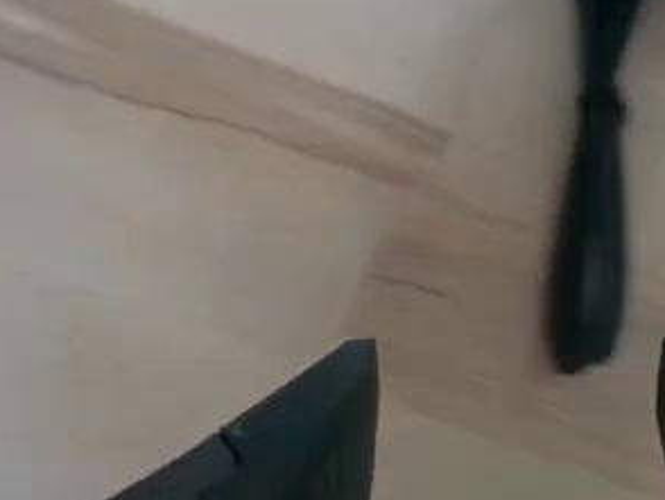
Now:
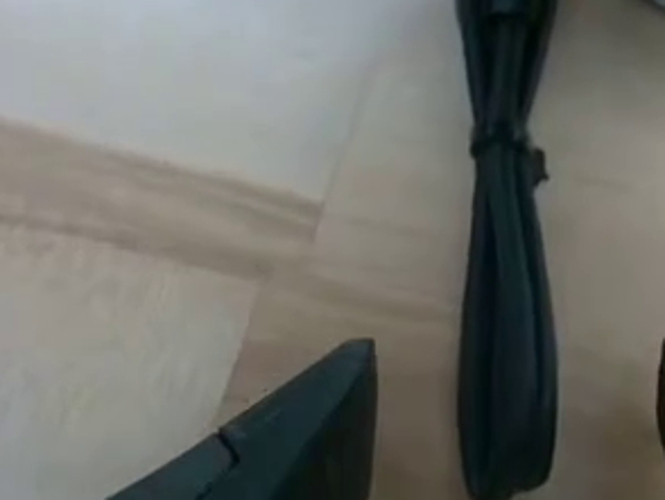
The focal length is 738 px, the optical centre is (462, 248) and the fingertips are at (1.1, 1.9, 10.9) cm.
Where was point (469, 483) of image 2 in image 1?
[553, 358]
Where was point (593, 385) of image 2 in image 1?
[649, 293]
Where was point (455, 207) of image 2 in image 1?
[553, 142]
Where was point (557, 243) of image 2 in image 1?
[633, 180]
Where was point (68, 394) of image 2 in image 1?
[258, 262]
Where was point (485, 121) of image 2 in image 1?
[594, 84]
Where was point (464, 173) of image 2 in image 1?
[563, 116]
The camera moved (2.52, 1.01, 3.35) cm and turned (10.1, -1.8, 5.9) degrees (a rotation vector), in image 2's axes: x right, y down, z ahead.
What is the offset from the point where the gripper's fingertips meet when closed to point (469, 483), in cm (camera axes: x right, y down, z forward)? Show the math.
In image 1: (553, 358)
Lens distortion: small
Corrected for the turn = (553, 358) rotated by (-10.1, 1.8, -5.9) degrees = (599, 485)
Shift in x = 599 - 469 = 130 px
Pixels from centre = 599 - 462 = 137 px
Depth = (focal length * move right - pixels from centre * move ahead) / shift = (738 * 2.52 - 137 * 3.35) / 130 = (1859.76 - 458.95) / 130 = 1400.81 / 130 = 10.8 cm
Right of the camera = (x - centre x) * depth / focal length = (469 - 462) * 10.8 / 738 = 0.1 cm
Down from the camera = (y - centre y) * depth / focal length = (483 - 248) * 10.8 / 738 = 3.4 cm
From the fingertips = (right, down, depth) - fingertips = (0.1, 3.4, 10.8) - (1.1, 1.9, 10.9) = (-1.0, 1.5, -0.1) cm
Would closing now pinch that exact spot? maybe
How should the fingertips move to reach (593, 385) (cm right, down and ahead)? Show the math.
In image 1: (649, 293)
Lens distortion: small
Corrected for the turn = (649, 293) rotated by (-10.1, 1.8, -5.9) degrees = (689, 406)
Shift in x = 689 - 593 = 96 px
Pixels from centre = 689 - 462 = 227 px
Depth = (focal length * move right - pixels from centre * move ahead) / shift = (738 * 2.52 - 227 * 3.35) / 96 = (1859.76 - 760.45) / 96 = 1099.31 / 96 = 11.5 cm
Right of the camera = (x - centre x) * depth / focal length = (593 - 462) * 11.5 / 738 = 2.0 cm
Down from the camera = (y - centre y) * depth / focal length = (385 - 248) * 11.5 / 738 = 2.1 cm
From the fingertips = (right, down, depth) - fingertips = (2.0, 2.1, 11.5) - (1.1, 1.9, 10.9) = (0.9, 0.2, 0.6) cm
Would closing now pinch that exact spot? yes
